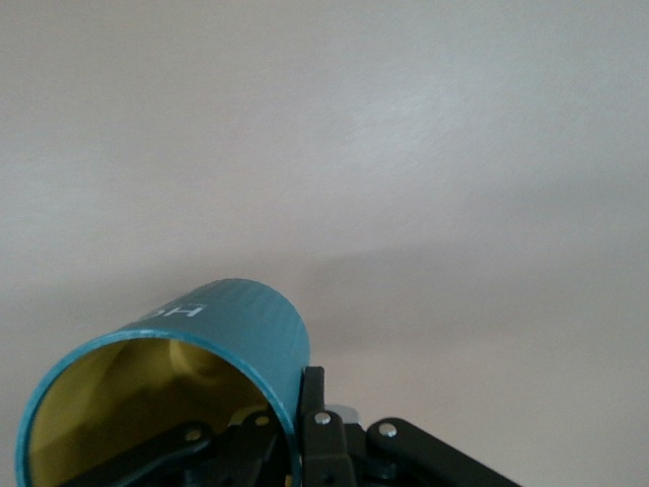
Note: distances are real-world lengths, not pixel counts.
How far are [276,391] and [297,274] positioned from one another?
7.57 inches

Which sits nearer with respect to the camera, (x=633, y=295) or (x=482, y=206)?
(x=482, y=206)

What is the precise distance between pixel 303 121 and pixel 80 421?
22.9 cm

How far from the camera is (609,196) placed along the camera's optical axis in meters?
0.320

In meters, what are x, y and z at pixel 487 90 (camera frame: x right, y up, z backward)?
(0.123, 0.119, -0.300)

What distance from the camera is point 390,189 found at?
0.996 ft

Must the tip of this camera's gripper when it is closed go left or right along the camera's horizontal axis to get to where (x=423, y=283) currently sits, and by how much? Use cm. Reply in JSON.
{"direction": "right", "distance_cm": 8.8}

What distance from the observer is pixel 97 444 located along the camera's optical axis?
0.144 metres

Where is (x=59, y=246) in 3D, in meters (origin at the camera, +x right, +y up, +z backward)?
(-0.198, -0.001, -0.287)

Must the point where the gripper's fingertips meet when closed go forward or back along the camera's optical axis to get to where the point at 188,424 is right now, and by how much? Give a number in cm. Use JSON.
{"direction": "back", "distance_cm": 5.2}

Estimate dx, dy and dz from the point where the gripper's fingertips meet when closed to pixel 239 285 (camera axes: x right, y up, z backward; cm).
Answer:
(-3.0, 4.1, -2.1)

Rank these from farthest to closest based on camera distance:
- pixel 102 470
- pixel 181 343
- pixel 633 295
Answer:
1. pixel 633 295
2. pixel 181 343
3. pixel 102 470

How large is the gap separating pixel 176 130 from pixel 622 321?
396mm

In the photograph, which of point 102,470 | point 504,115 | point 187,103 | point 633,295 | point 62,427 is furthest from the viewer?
point 633,295

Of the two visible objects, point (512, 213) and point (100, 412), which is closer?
point (100, 412)

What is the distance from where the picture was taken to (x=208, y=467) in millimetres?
94

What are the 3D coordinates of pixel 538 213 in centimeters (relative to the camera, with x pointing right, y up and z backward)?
(17.2, 2.6, -31.6)

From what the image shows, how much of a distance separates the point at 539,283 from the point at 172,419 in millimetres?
291

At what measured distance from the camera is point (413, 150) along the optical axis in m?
0.301

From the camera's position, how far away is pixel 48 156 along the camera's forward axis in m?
0.279

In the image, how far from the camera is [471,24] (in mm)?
293

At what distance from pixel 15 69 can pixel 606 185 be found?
0.454 meters

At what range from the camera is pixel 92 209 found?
0.286m

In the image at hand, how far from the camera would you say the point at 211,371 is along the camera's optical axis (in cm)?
20.0

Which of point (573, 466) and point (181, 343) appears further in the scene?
point (573, 466)

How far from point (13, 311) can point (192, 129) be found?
191mm

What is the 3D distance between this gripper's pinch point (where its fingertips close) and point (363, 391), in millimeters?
174
